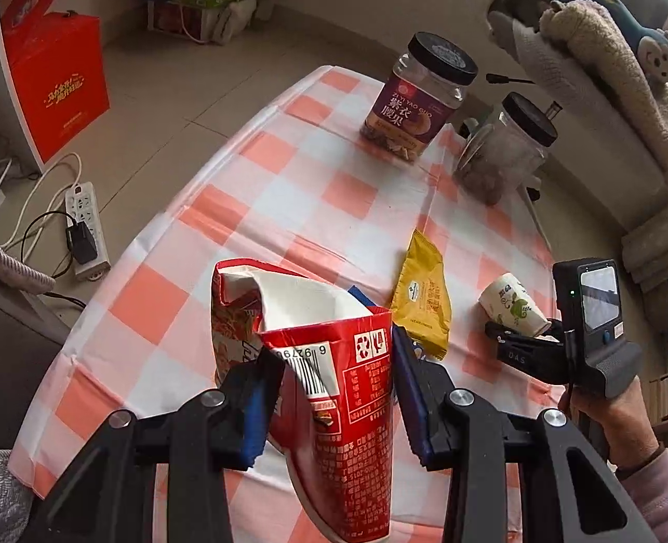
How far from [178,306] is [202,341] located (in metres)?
0.039

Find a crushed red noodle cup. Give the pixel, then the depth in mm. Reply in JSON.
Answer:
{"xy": [338, 408], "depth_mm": 91}

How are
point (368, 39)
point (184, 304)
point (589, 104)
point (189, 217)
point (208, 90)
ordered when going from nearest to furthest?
point (184, 304) → point (189, 217) → point (589, 104) → point (208, 90) → point (368, 39)

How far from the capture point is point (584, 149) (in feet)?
3.364

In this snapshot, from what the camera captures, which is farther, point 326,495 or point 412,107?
point 412,107

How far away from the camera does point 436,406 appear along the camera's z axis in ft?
0.256

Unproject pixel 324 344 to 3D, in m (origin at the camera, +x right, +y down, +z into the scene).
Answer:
(-0.003, 0.021, 0.092)

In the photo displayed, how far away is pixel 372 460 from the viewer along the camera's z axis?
97 mm

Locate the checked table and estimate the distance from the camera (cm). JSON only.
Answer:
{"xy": [291, 186], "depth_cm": 35.9}

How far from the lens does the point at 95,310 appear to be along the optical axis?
0.231 meters

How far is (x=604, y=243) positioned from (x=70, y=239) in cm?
190.7

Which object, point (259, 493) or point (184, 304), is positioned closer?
point (259, 493)

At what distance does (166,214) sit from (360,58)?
1183mm

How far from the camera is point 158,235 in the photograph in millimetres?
283

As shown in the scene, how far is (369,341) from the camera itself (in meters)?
0.099

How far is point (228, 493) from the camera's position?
0.671ft

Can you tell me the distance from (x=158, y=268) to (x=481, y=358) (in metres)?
0.358

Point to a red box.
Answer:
(58, 81)

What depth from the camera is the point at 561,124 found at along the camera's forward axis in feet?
3.282

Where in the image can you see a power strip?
(83, 222)

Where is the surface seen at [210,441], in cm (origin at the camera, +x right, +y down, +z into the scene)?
(-2.9, 4.1, 6.5)
